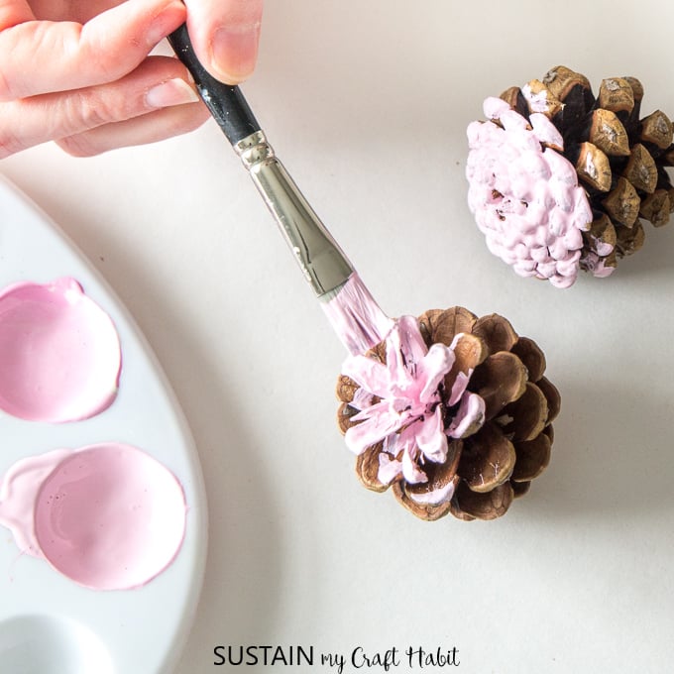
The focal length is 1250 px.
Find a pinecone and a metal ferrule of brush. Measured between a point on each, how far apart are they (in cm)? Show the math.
Pinecone: pixel (480, 444), depth ~ 30.4 cm
Metal ferrule of brush: pixel (295, 218), depth ~ 30.6 cm
Difference in the image plane ~ 7.1 cm
Depth difference = 30.6 - 30.4 = 0.2 cm
Straight-line distance = sqrt(difference in the image plane**2 + depth difference**2) = sqrt(7.1**2 + 0.2**2) = 7.1 cm
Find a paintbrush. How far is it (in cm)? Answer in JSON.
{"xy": [290, 211], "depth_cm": 30.5}
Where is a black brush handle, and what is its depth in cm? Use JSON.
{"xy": [216, 92], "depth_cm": 29.8}
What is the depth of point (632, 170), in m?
0.310
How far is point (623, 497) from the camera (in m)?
0.342
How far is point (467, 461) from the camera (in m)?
0.305
